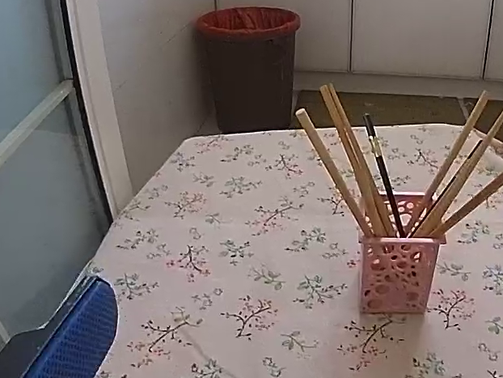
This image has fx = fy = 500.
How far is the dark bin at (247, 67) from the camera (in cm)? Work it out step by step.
Actual size ≈ 24.0 cm
Opposite edges: (202, 72), (294, 66)
Size in pixels = √((294 - 202)² + (72 - 66)²) = 92 px
Depth = focal length · actual size / size in pixels = 500 · 24.0 / 92 = 130.4 cm
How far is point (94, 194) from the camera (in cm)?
59.6
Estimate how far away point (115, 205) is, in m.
0.633
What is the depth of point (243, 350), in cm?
43.5
